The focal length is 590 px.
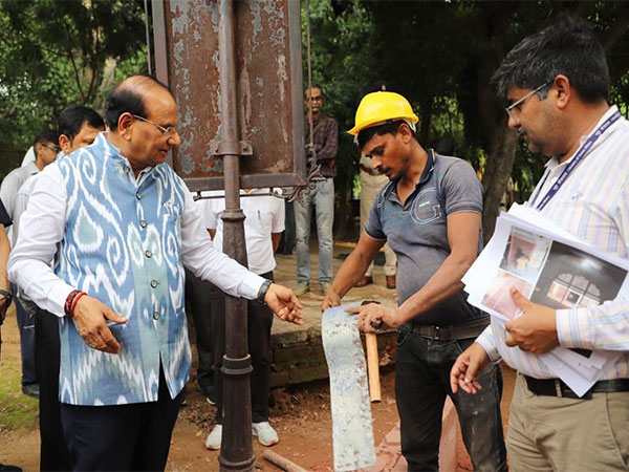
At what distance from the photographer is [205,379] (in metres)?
5.21

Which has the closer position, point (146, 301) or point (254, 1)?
point (146, 301)

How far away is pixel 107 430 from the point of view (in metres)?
2.25

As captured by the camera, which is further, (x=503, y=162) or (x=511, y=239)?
(x=503, y=162)

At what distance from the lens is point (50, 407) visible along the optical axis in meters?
3.34

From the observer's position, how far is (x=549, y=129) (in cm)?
193

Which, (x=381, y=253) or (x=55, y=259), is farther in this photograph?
(x=381, y=253)

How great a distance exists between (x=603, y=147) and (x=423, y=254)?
1.21 metres

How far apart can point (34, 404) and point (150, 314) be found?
3.92 meters

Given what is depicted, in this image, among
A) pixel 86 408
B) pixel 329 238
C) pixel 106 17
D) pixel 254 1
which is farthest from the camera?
pixel 106 17

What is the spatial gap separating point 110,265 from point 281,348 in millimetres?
3329

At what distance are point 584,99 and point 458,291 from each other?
1204 millimetres

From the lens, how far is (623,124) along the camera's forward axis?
1838mm

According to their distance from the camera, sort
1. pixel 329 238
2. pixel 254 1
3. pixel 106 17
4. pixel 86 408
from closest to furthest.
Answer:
pixel 86 408 → pixel 254 1 → pixel 329 238 → pixel 106 17

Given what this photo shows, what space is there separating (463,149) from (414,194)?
10.9m

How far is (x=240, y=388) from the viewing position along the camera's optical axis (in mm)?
3408

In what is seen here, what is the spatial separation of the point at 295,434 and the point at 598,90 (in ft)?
12.7

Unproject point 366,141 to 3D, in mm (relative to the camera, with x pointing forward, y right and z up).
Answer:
(2973, 260, 475)

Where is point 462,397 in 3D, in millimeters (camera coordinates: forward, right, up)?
(2852, 712, -772)

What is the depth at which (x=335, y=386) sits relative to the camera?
8.66 ft

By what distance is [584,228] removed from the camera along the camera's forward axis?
1.78 meters

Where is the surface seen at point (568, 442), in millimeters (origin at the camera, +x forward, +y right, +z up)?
(1896, 811, -657)

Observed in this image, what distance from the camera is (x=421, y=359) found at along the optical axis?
298 centimetres
